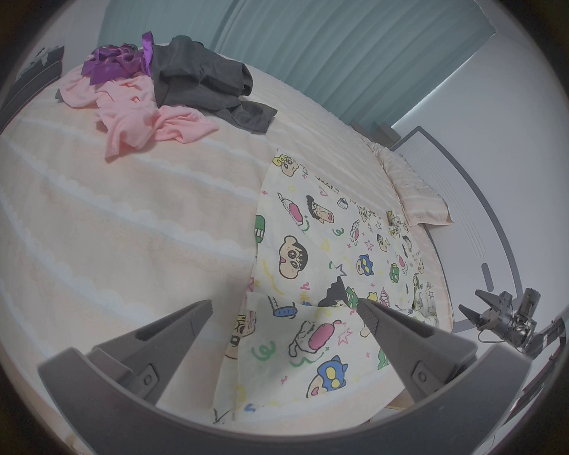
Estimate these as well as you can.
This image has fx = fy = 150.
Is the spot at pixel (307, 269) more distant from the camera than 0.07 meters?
Yes
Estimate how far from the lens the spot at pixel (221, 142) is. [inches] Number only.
8.5
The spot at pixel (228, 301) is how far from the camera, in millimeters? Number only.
124
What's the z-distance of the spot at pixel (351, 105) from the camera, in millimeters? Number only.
1146
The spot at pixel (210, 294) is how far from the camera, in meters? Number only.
0.119
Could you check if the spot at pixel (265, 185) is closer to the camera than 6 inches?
No
